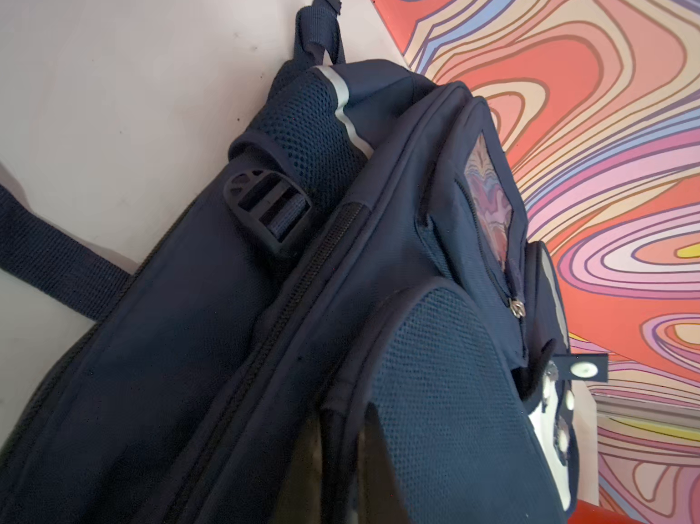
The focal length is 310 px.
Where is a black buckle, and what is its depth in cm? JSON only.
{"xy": [270, 203], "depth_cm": 13.6}
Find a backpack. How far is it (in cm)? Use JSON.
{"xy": [324, 370], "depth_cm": 10.3}
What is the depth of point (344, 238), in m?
0.122
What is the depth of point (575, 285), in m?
0.539
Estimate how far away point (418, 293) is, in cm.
11.7
